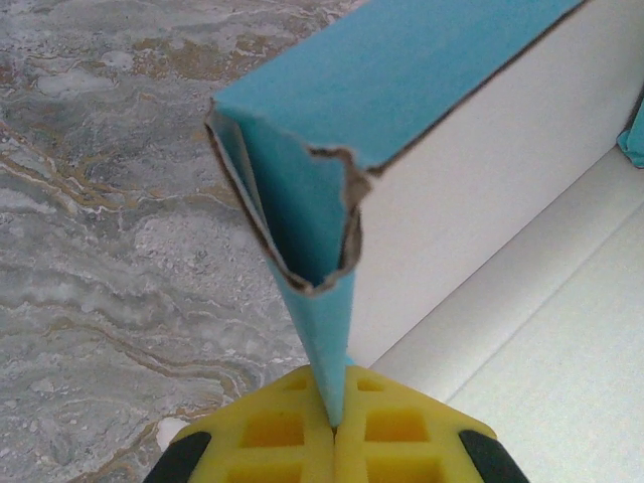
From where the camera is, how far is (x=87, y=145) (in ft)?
0.773

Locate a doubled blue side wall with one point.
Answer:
(320, 253)

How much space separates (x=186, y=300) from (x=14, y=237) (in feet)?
0.324

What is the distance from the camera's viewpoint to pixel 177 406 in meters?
0.244

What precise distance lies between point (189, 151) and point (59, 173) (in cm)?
7.6

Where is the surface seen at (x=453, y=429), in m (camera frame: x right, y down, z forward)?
(0.020, 0.030, 0.063)

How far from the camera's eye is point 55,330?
0.220 meters

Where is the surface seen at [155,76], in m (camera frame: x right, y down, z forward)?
(-0.112, -0.108, 0.257)

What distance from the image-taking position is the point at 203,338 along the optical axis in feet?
0.835

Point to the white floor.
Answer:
[543,333]

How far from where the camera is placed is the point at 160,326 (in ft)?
0.801

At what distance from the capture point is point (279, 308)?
0.279 meters

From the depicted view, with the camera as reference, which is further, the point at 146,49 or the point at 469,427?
the point at 146,49

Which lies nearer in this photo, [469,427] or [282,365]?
[469,427]

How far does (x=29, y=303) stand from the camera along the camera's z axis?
8.51 inches

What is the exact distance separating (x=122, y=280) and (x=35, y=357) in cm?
5.9

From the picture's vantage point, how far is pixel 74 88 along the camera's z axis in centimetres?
23.6

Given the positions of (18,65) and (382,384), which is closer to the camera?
(382,384)

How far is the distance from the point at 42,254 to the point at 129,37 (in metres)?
0.146
